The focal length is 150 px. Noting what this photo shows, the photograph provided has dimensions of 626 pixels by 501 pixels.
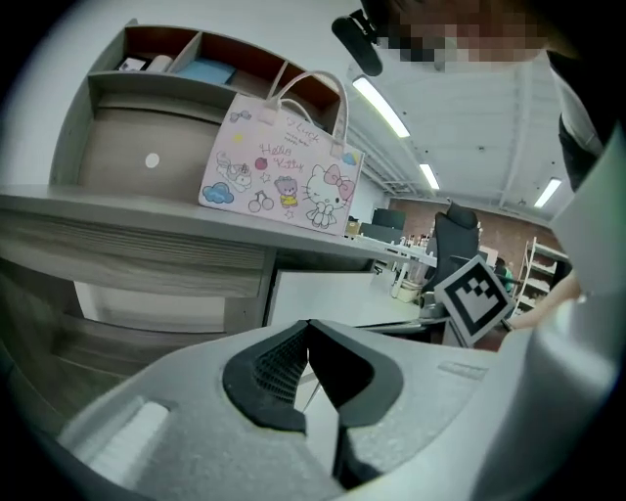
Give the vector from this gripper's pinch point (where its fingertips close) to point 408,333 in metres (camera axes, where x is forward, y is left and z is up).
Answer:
(0.009, -0.087, -0.030)

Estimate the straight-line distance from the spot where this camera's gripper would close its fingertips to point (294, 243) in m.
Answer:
0.06

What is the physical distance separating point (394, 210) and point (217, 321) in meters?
2.79

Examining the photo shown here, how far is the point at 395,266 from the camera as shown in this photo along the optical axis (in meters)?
4.12

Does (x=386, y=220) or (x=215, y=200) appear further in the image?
(x=386, y=220)

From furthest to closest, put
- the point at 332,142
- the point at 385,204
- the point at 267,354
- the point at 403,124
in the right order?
the point at 385,204 → the point at 403,124 → the point at 332,142 → the point at 267,354

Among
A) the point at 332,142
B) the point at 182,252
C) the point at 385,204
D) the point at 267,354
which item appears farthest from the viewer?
the point at 385,204

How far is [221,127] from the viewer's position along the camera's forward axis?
0.682 ft

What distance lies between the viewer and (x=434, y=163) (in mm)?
2601

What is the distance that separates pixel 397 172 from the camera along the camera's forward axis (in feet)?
11.68

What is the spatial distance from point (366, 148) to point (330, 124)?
10.519ft

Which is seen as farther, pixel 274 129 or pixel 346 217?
pixel 346 217

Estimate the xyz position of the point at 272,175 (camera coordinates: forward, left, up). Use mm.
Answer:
(283, 82, 154)

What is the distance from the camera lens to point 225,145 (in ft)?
0.73

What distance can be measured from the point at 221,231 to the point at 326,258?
16.3cm

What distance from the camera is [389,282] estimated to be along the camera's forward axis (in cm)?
290.1

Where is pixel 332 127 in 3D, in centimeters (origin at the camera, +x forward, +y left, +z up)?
(46.3, -7.7, 46.3)

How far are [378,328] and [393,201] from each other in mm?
5903

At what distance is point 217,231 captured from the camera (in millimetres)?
87

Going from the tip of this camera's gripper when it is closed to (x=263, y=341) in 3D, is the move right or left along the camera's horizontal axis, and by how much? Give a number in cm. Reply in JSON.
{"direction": "left", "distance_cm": 3.5}

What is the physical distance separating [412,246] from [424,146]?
2232 mm

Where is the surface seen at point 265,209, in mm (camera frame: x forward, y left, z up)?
(294, 97, 82)

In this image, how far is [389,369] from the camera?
0.153ft

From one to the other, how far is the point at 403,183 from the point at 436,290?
204.35 inches

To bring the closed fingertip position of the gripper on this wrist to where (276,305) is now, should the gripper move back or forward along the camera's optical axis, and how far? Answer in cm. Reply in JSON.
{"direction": "forward", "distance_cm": 6.1}

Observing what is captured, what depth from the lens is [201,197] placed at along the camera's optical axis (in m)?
0.23

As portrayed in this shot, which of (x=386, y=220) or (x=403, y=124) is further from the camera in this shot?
(x=386, y=220)
